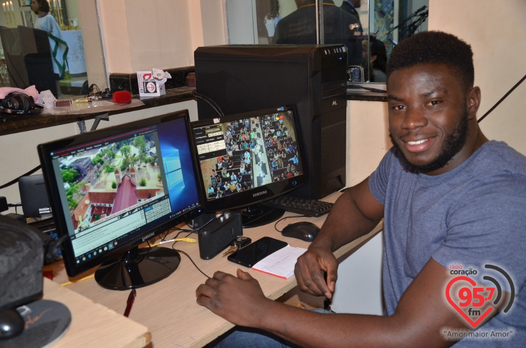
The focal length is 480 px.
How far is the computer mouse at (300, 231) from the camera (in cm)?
163.9
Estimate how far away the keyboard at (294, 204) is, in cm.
186.2
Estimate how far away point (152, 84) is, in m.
2.439
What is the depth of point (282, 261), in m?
1.451
